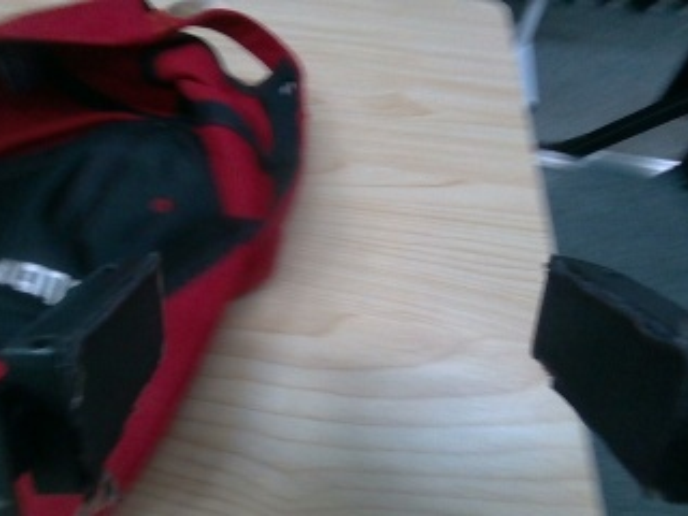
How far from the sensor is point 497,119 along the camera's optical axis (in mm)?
299

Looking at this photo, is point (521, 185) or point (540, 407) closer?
point (540, 407)

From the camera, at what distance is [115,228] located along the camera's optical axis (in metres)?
0.206

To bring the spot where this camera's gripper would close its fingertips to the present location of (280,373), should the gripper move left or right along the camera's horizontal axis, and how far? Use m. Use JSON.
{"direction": "left", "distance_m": 0.023}

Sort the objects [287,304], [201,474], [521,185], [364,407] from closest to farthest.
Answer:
1. [201,474]
2. [364,407]
3. [287,304]
4. [521,185]

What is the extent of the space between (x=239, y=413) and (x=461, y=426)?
8.1 centimetres

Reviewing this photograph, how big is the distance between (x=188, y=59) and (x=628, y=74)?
5.801 feet

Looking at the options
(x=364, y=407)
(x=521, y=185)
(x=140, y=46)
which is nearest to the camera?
(x=364, y=407)

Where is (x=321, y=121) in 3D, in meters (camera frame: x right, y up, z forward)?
(-0.014, 0.083, 0.284)

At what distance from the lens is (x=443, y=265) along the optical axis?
8.68 inches

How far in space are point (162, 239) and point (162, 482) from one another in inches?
3.97

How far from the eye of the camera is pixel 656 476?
0.235ft

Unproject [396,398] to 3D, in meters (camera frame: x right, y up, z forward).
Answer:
(0.019, -0.053, 0.178)

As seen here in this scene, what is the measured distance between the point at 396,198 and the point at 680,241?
3.745ft

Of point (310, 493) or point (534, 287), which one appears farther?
point (534, 287)

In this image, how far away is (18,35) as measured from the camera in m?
0.201

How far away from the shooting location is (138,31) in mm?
221

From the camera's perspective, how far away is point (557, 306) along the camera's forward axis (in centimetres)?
9.3

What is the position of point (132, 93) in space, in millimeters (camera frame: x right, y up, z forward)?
(-113, 88, 240)

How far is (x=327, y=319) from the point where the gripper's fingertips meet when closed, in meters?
0.086

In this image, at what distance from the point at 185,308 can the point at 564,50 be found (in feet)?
6.096

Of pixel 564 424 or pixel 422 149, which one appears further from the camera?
pixel 422 149

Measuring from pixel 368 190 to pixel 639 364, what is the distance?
0.605 ft

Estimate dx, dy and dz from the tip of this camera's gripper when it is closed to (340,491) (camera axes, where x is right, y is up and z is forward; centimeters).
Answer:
(0.0, -7.1, 4.3)

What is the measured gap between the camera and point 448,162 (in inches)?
10.59

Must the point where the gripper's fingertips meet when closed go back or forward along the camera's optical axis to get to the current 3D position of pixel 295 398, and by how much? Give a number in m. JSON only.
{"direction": "forward", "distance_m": 0.061}

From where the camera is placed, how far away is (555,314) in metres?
0.093
